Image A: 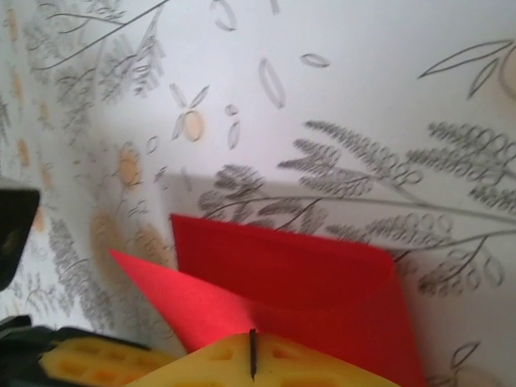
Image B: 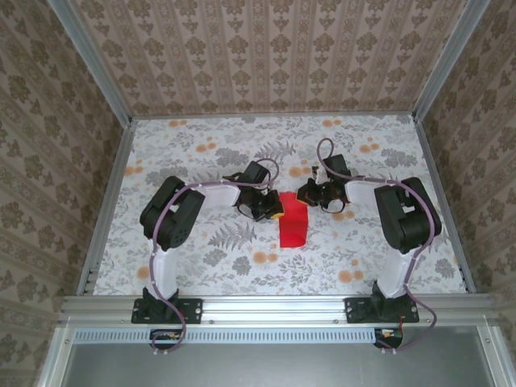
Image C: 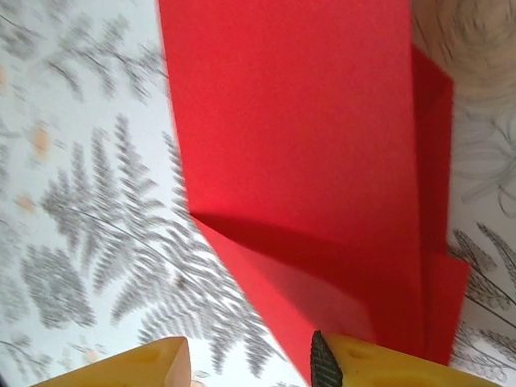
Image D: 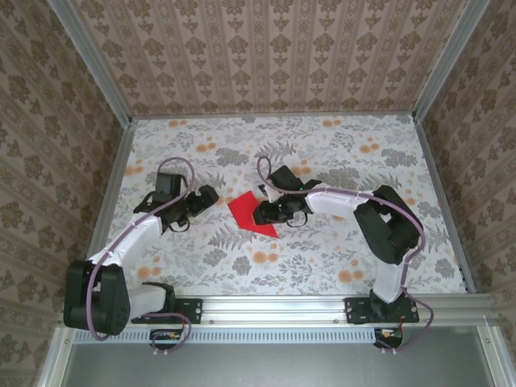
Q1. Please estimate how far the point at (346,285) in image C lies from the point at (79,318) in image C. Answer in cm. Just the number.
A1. 17.1

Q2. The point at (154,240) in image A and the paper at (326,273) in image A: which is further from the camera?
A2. point at (154,240) in image A

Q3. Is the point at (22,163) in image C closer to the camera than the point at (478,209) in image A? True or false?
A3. False

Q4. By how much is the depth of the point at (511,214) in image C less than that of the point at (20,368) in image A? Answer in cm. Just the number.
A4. 3.0

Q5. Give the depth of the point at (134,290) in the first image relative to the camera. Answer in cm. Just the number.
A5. 17.7

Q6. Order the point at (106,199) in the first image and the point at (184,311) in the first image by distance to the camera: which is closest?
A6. point at (184,311) in the first image

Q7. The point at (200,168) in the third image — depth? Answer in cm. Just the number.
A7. 14.0

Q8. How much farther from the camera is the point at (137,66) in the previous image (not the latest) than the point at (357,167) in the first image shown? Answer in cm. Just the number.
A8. 7.6

